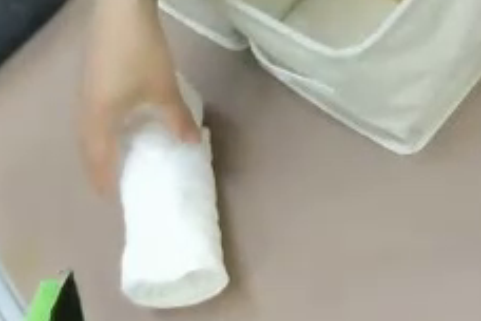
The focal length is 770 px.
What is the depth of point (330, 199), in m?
0.625
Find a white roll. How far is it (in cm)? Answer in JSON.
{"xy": [171, 256], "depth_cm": 56.8}
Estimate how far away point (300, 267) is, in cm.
60.3
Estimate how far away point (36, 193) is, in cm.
77.6
